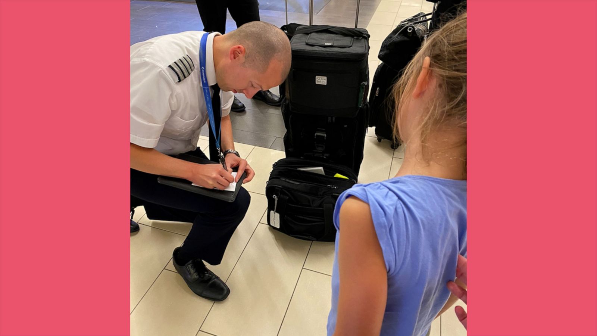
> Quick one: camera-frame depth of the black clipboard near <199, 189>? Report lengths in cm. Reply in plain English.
About 151 centimetres from the camera.
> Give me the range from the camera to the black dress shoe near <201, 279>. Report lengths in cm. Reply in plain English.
Depth: 177 centimetres.
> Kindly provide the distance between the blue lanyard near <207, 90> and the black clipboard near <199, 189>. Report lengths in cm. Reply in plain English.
I get 34 centimetres.
